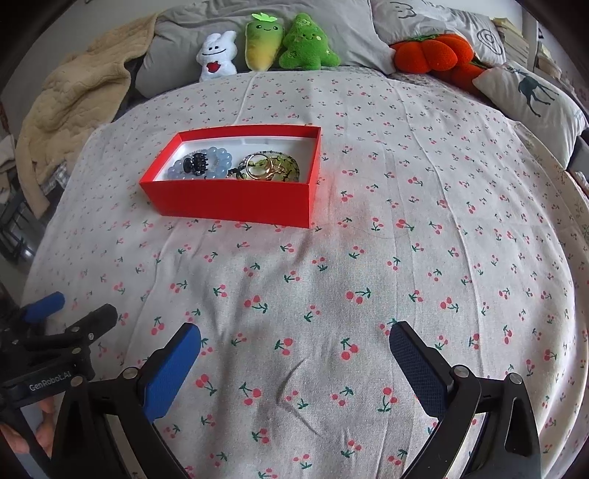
Does this frame include the red box?
yep
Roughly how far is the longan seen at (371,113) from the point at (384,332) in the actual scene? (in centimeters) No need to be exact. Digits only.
longan not found
Roughly how far is the point at (397,336) from the point at (444,134) in the actual scene? (in centimeters) No need to be exact. Digits only.
39
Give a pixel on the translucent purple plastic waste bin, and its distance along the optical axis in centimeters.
not in frame
